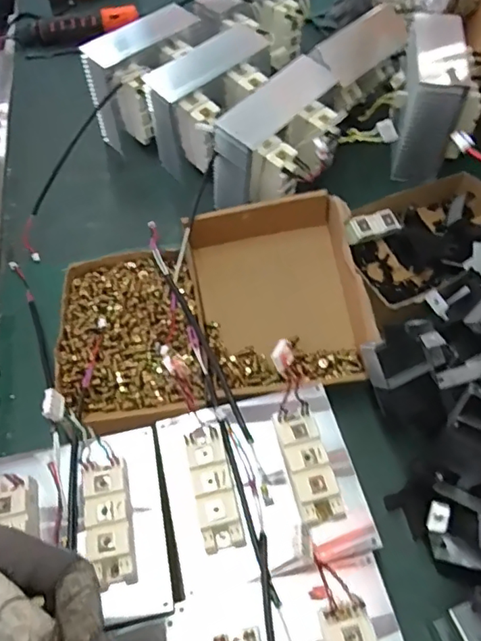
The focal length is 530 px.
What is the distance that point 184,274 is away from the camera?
611mm

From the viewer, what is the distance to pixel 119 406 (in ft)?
1.702

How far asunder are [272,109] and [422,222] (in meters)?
0.243

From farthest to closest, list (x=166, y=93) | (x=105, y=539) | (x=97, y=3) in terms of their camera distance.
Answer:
(x=97, y=3), (x=166, y=93), (x=105, y=539)

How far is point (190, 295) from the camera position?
582mm

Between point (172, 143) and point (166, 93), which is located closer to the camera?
point (166, 93)

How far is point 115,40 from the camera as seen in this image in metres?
0.692

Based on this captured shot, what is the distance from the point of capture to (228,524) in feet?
1.355

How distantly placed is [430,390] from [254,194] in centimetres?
31.3

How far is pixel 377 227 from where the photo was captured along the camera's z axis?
25.42 inches

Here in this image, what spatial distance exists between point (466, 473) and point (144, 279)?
38.0 centimetres

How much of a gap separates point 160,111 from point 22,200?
228mm

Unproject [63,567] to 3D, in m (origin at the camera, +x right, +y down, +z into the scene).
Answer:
(-0.087, 0.122, 0.262)

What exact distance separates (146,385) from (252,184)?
0.879 feet

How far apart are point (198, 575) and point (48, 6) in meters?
1.083

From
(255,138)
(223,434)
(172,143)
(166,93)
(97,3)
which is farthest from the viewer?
(97,3)

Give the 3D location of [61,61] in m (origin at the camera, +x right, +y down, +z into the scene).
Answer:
(-0.325, -0.472, 0.948)

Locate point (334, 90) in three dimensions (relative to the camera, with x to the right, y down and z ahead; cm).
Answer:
(11.2, -27.6, 62.9)

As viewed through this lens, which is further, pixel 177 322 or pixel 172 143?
pixel 172 143

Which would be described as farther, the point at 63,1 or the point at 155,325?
the point at 63,1

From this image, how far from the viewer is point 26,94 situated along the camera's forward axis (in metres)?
0.942

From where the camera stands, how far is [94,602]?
0.248 metres

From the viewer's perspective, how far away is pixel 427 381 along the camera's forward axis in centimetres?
45.3
